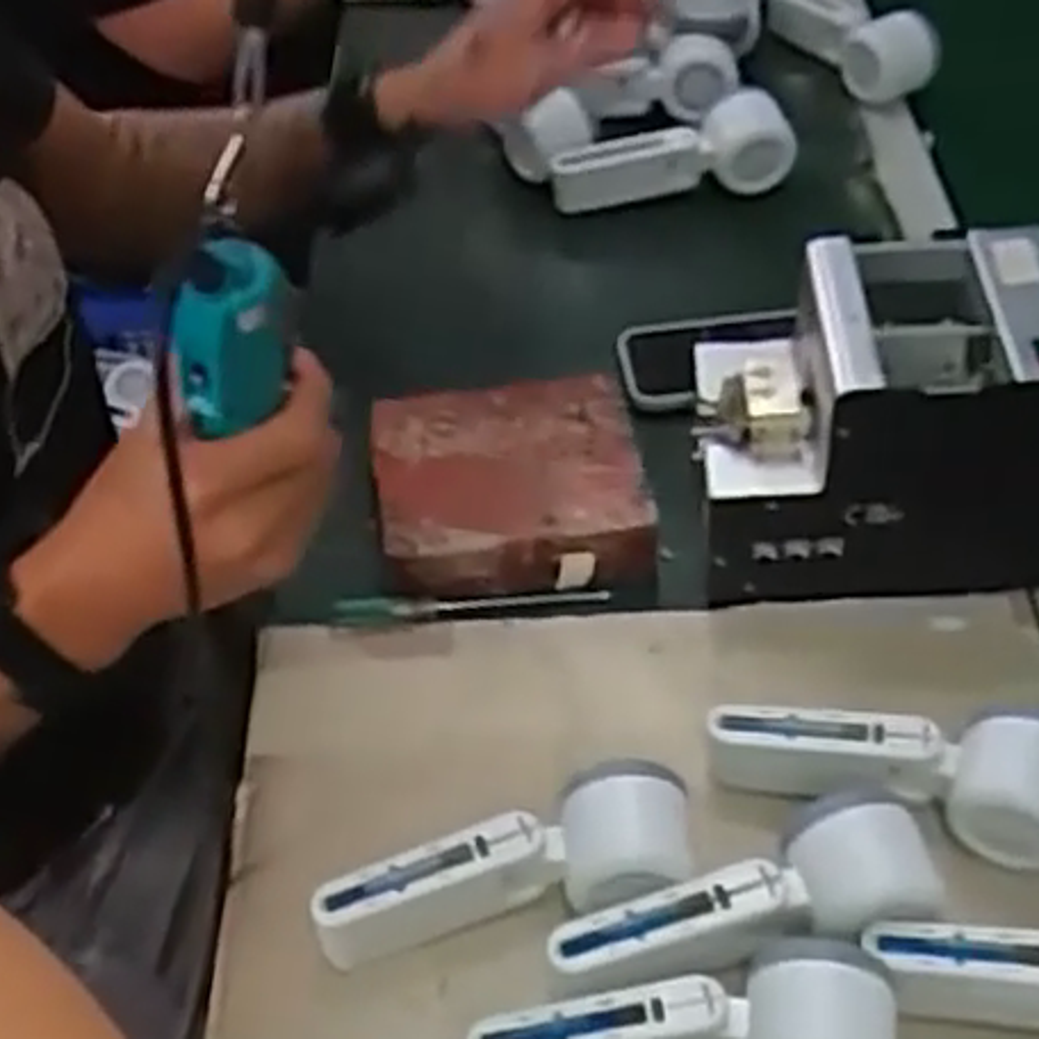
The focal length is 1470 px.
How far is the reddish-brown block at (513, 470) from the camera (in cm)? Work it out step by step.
Endpoints: (373, 486), (648, 486)
Actual span ≈ 15.6 cm
Apparent span = 648 − 373 = 275 px
Depth = focal length × actual span / apparent span = 1470 × 15.6 / 275 = 83.4 cm
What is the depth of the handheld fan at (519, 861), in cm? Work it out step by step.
Endpoints: (314, 928), (687, 804)
Actual span ≈ 17.5 cm
Apparent span = √((687 − 314)² + (928 − 804)²) = 393 px
Depth = focal length × actual span / apparent span = 1470 × 17.5 / 393 = 65.5 cm
